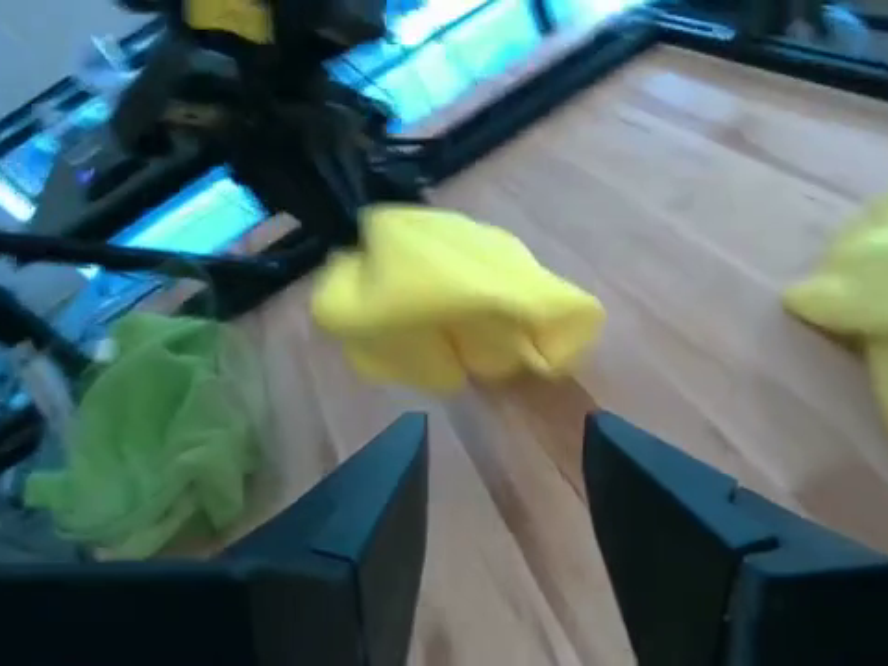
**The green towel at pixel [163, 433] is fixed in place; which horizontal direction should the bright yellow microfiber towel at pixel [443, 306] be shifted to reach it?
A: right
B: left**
B

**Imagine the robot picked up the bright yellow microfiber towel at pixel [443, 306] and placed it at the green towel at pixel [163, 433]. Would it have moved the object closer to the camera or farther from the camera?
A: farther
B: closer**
A

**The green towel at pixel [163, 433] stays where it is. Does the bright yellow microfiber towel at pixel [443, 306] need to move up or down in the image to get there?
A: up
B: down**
B

